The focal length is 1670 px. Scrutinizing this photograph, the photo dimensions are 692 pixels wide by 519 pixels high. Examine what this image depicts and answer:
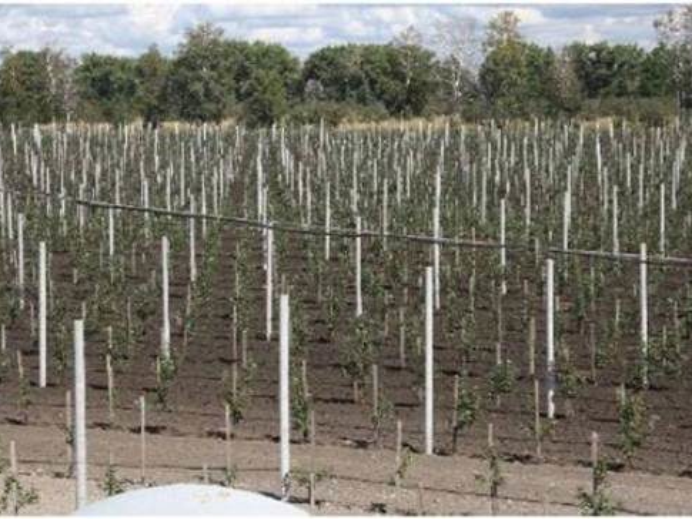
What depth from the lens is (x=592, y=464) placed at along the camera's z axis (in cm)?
992

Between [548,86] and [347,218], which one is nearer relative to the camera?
[347,218]

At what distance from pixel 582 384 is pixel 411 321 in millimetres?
1997

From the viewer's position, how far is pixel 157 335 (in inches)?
574

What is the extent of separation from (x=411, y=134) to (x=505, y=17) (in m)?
32.6

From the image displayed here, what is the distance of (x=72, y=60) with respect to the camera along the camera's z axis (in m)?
54.7

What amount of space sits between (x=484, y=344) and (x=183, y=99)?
3423cm

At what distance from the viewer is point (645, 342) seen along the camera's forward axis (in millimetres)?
12202

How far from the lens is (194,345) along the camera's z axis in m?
14.1

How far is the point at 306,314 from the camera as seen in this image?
48.0 feet

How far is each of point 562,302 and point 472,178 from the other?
8778 mm

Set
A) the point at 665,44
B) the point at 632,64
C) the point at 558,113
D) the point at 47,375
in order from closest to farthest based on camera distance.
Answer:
the point at 47,375 → the point at 558,113 → the point at 665,44 → the point at 632,64

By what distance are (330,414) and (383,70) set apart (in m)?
54.0

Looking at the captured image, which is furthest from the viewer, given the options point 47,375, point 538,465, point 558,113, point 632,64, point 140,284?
point 632,64

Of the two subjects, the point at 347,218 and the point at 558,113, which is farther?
the point at 558,113

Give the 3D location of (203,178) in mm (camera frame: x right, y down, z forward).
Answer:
(-1880, -1063, 22103)

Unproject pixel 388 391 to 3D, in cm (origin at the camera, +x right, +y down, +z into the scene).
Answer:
(32, 98, 1245)

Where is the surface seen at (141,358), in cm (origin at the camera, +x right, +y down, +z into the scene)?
(-167, 81, 1376)

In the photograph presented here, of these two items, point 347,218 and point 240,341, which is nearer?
point 240,341

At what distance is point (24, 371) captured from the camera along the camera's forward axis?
530 inches

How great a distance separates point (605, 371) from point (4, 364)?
4.63 meters

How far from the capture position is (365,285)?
51.2 feet

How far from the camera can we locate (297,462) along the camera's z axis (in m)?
10.3
